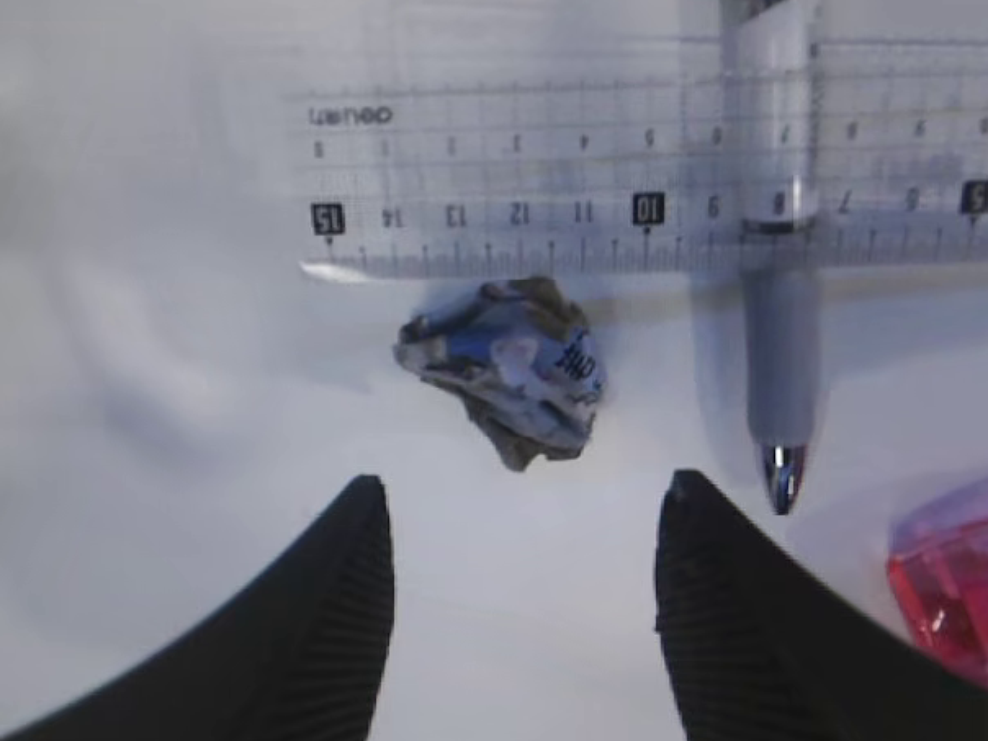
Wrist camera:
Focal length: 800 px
the ruler @ <558, 177> camera depth: 5.1 inches
tip-to-grey pen @ <772, 2> offset: Right: 1.5 inches; up: 2.7 inches; forward: 1.0 inches
the ruler @ <558, 177> left-right offset from the jaws: Right: 0.3 inches
